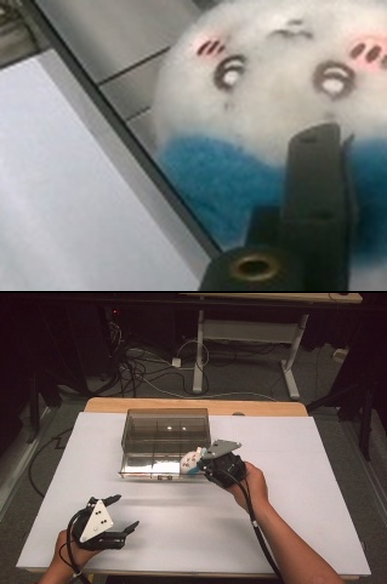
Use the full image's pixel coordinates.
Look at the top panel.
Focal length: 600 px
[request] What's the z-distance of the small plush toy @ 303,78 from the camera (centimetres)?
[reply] 9.3 cm
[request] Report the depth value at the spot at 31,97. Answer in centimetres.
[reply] 22.9 cm
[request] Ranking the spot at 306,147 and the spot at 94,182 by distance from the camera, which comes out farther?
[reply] The spot at 94,182
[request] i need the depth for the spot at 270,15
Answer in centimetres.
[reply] 10.2 cm
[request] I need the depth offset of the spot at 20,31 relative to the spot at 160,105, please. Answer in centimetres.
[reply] 3.0 cm
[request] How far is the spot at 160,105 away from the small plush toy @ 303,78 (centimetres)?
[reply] 2.7 cm
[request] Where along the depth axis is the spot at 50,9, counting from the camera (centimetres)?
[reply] 25.1 cm
